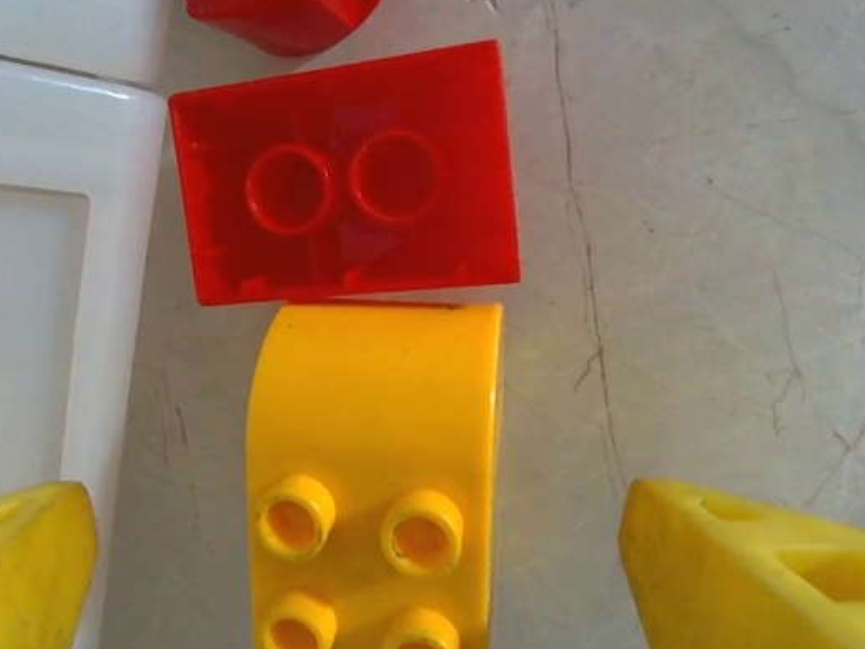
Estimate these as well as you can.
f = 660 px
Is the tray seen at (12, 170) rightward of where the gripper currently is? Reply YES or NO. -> NO
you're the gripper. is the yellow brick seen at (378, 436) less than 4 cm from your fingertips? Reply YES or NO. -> YES
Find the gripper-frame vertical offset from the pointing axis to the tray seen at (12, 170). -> up 4.8 cm
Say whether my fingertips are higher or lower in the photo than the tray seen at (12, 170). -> lower
